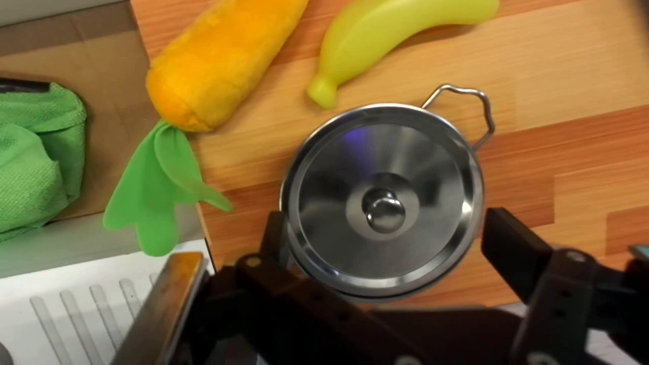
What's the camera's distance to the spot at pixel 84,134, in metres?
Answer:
I'd say 0.285 metres.
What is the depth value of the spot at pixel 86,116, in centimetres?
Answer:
28.3 centimetres or so.
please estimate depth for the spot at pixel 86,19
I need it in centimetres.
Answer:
Somewhere near 25.8 centimetres.
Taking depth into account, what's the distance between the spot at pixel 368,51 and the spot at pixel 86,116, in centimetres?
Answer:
Around 22.9 centimetres, point to point.
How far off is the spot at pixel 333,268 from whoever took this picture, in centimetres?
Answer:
It's 19.3 centimetres away.
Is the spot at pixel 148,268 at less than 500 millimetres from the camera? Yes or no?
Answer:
Yes
